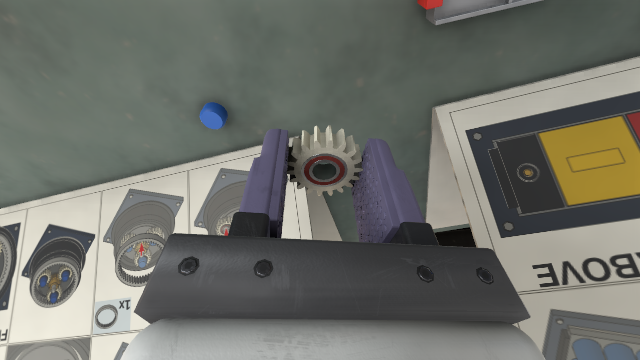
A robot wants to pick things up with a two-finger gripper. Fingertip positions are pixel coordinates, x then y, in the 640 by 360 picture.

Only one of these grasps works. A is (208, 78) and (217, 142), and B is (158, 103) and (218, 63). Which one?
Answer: A

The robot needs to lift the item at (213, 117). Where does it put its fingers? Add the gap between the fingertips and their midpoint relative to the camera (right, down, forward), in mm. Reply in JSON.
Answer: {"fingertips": [[188, 99], [239, 126]], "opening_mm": 41, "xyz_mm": [-84, -53, 192]}

